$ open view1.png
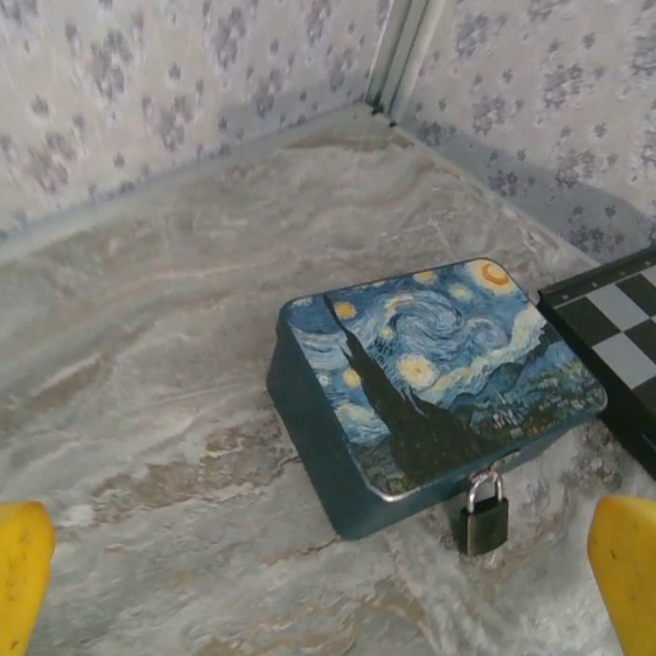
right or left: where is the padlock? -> Right
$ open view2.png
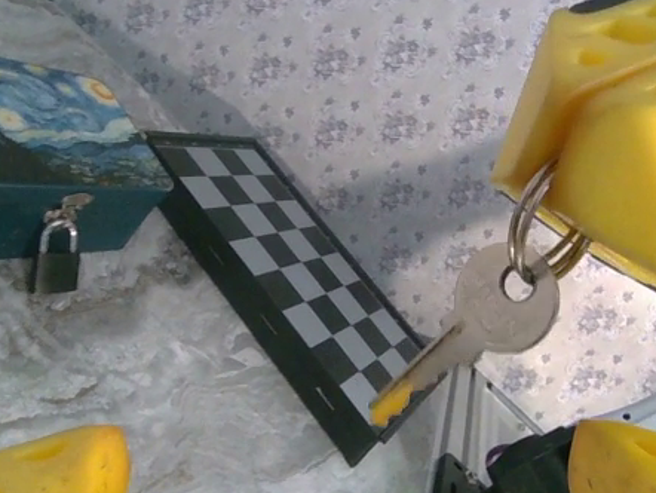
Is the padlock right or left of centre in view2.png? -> Left
